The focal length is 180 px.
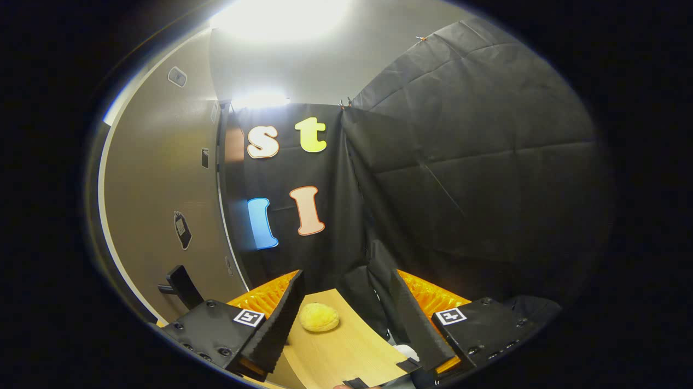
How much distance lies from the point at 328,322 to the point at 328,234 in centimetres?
58.3

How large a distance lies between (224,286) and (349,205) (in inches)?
33.72

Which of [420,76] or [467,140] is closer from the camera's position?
[467,140]

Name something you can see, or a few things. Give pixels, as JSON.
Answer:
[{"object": "table", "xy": [346, 353]}]

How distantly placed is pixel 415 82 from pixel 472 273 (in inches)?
31.17

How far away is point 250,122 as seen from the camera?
2.576 feet

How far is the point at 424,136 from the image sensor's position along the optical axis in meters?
0.530

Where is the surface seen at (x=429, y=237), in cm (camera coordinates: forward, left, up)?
(57.2, -30.5, -17.9)

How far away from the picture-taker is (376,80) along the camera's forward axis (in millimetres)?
712

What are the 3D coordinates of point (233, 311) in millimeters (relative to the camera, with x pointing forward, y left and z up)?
(57, 61, -70)

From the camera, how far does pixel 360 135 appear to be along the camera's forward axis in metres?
0.932

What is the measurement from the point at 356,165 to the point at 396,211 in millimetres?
410

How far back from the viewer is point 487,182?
0.352 m

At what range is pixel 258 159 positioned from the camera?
0.814 m

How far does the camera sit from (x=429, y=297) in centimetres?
8.6

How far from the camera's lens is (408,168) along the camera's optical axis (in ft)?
2.063

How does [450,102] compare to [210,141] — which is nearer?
[210,141]

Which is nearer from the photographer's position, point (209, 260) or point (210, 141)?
point (209, 260)
